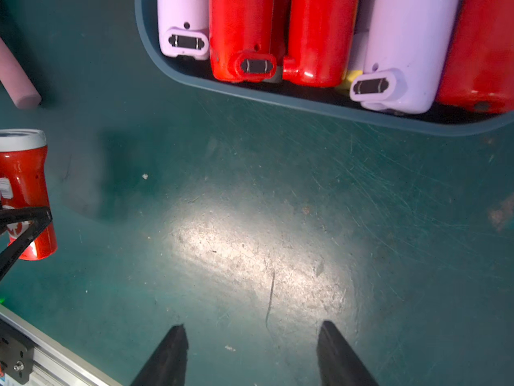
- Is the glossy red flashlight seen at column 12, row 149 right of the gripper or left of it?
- Should be left.
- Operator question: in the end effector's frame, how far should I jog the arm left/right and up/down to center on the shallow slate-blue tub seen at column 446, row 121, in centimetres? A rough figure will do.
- It's 10 cm to the right and 5 cm up.
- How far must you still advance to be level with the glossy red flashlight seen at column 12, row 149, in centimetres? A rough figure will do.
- Still 16 cm.
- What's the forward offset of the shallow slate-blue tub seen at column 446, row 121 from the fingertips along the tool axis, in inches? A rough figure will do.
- 3 in forward.
